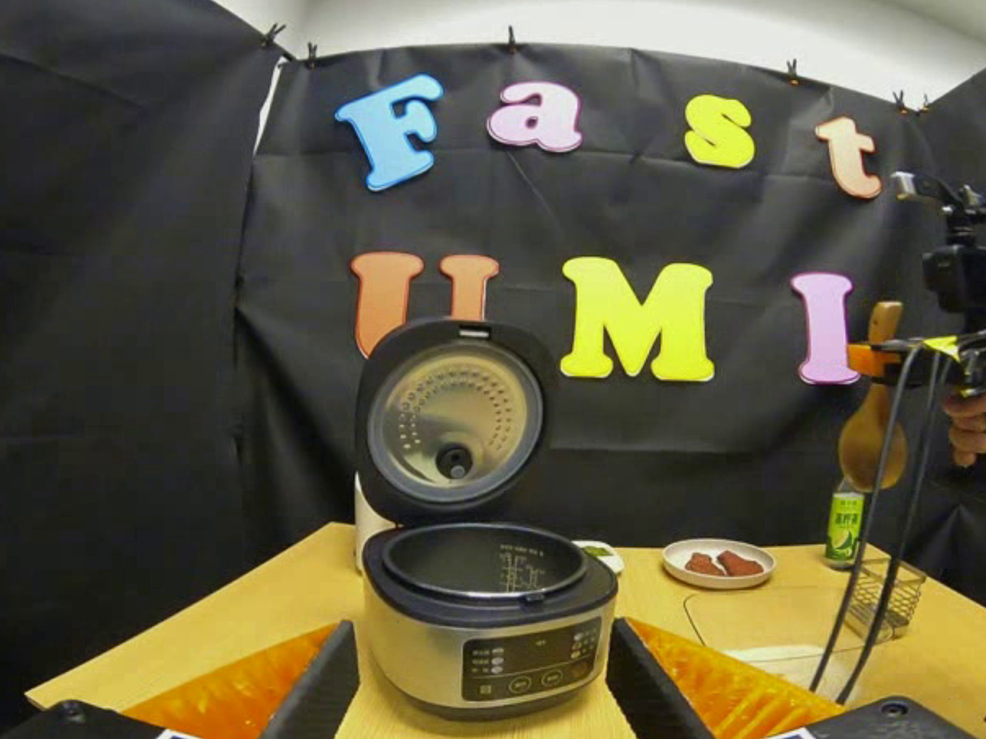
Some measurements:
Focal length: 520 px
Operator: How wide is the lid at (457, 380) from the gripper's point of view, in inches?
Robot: The lid at (457, 380): about 8.1 inches.
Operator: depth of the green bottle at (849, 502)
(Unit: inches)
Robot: It's 29.7 inches away.
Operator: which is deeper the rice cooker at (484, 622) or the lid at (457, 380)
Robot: The lid is further away.
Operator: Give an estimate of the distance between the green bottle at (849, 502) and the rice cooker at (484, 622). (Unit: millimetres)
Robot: It's about 738 millimetres.
